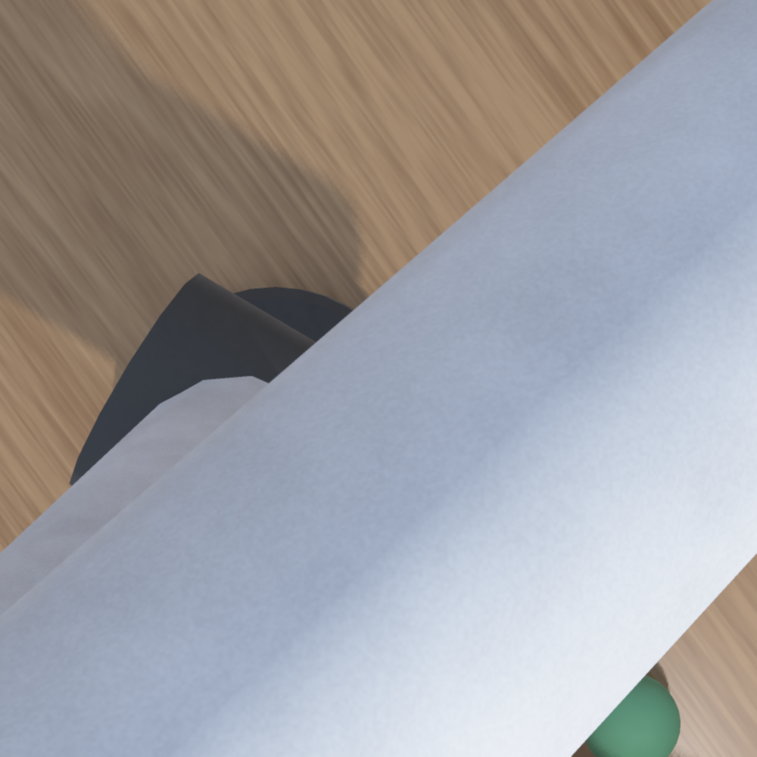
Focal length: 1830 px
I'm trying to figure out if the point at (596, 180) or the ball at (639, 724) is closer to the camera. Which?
point at (596, 180)

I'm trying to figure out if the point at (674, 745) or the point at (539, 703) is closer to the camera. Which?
point at (539, 703)

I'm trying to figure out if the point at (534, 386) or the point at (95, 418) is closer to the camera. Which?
point at (534, 386)

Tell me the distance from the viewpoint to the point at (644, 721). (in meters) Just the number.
0.724

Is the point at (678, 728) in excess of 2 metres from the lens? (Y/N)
N

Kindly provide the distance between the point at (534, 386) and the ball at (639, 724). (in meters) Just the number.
0.512

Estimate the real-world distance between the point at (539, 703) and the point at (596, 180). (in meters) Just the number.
0.076

